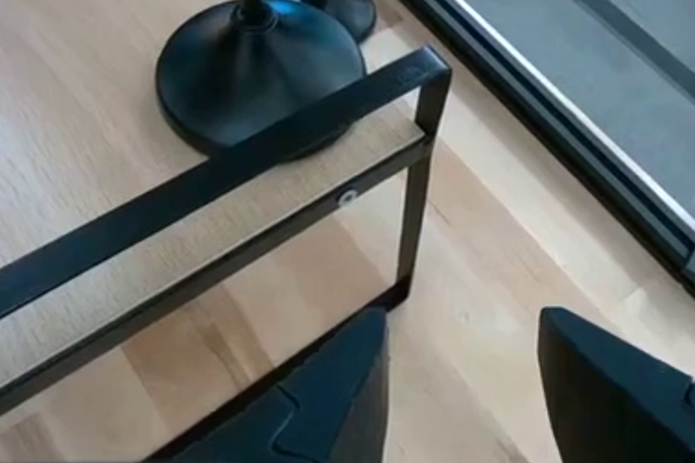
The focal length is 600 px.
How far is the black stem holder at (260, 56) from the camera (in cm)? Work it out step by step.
Physical size: about 5.4 cm
Edge pixels: (162, 106), (287, 0)
Size in the image = sqrt((287 - 162)^2 + (106 - 0)^2) = 164 px
Distance from the camera = focal length * physical size / size in the image = 600 * 5.4 / 164 = 19.8 cm
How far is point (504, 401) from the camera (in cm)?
31.0
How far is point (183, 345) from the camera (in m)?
0.30
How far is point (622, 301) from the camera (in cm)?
34.2
